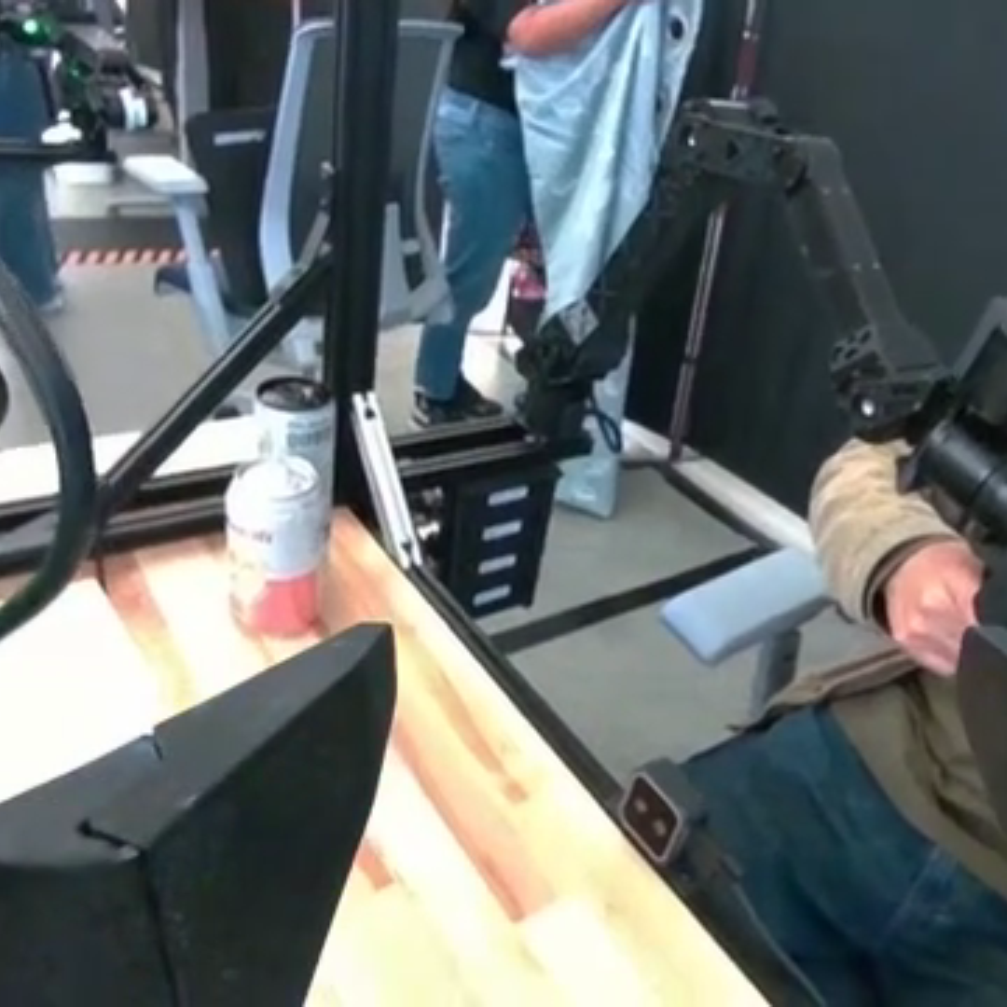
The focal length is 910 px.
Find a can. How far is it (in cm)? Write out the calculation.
Location: (272, 493)
Edges: (275, 457), (275, 633)
Size in the image = 633 - 457 = 176 px
True size ≈ 12.8 cm
Depth = focal length * true size / size in the image = 910 * 12.8 / 176 = 66.2 cm
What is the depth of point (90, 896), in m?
0.05
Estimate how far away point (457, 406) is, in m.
2.79
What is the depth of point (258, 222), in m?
2.01
